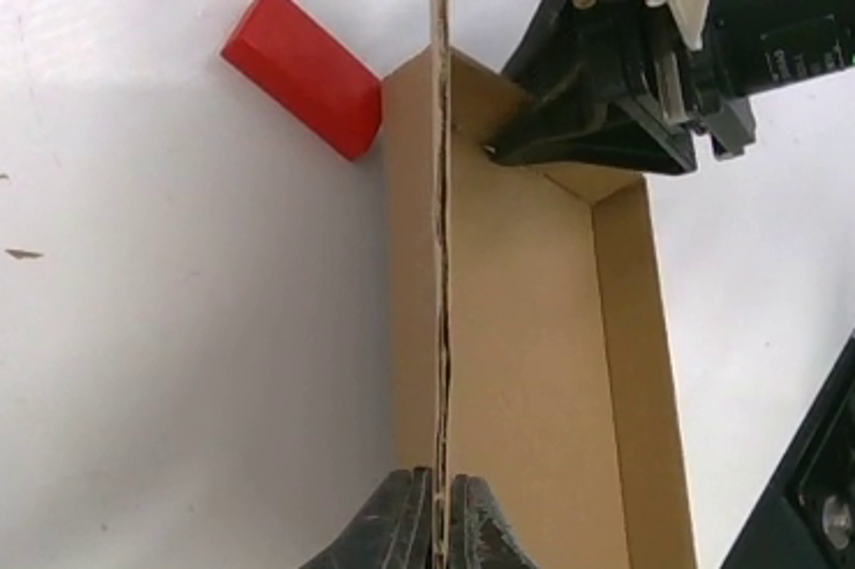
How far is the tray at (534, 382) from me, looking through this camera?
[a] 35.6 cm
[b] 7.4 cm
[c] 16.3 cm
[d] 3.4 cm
[a] 35.6 cm
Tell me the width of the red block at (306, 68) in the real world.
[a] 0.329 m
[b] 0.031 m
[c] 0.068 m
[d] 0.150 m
[b] 0.031 m
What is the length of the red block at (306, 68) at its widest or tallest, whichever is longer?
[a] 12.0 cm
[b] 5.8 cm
[b] 5.8 cm
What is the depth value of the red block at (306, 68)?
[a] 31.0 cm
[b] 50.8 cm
[a] 31.0 cm
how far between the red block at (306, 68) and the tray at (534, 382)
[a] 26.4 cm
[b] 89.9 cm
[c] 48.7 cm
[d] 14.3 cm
[d] 14.3 cm
